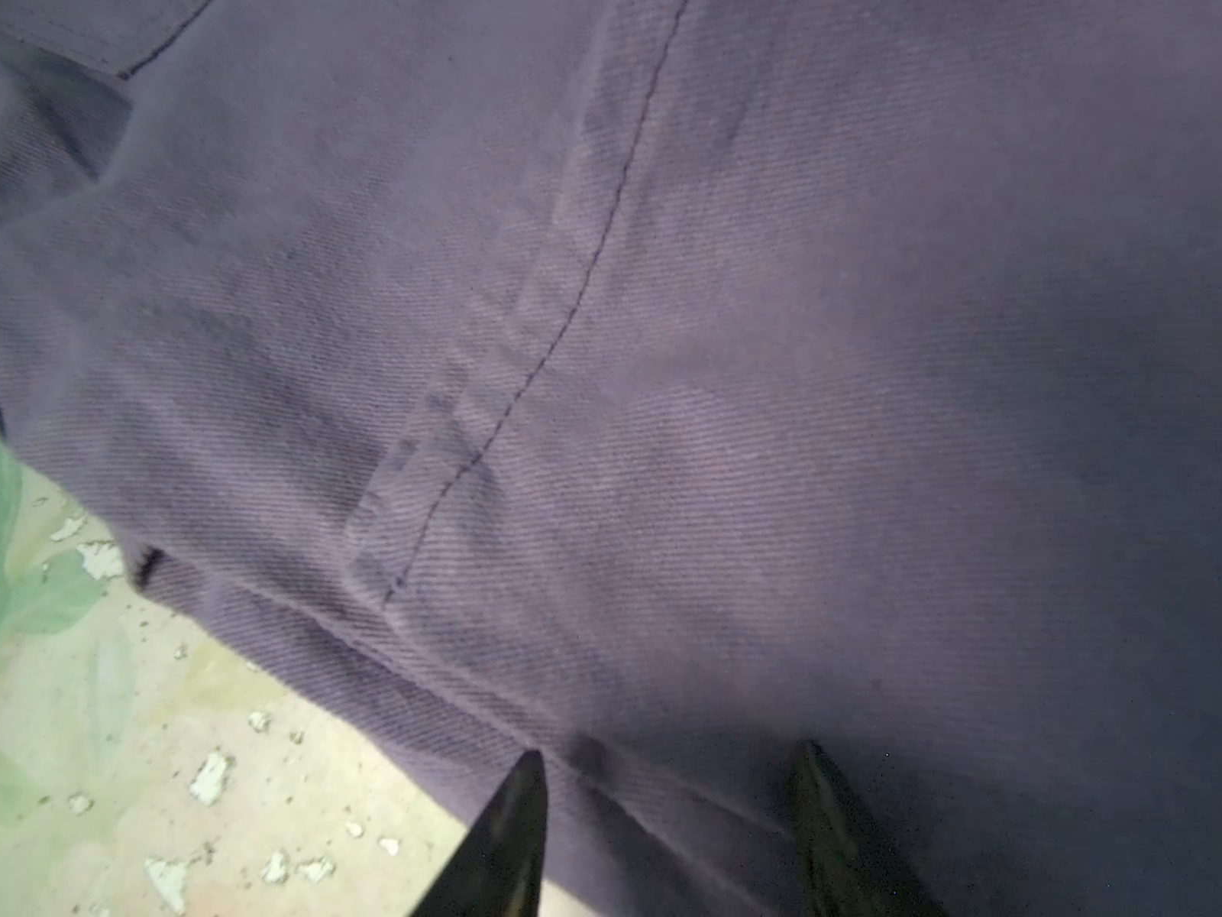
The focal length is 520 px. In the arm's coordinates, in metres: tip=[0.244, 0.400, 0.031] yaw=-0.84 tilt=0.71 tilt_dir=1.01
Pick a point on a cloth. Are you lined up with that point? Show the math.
Cloth: at (790, 398)
Going straight down, the gripper lands at: (657, 766)
Error right in the image ≈ 0.026 m
Error up in the image ≈ 0.062 m
Image right, in the arm's axes = (cos(yaw), sin(yaw)) = (cos(-0.84), sin(-0.84)) = (0.667, -0.745)
Image up, in the arm's axes = (-sin(yaw), cos(yaw)) = (0.745, 0.667)
Move = error right × image right + error up × image up = 0.026 × (0.667, -0.745) + 0.062 × (0.745, 0.667) = (0.064, 0.022) m
New position = tip + move = (0.244, 0.400) + (0.064, 0.022) = (0.308, 0.422) m
Distance to move = √(0.064² + 0.022²) = 0.068 m
Lined up (within 0.02 m)? 0.068 ≥ 0.02, so no
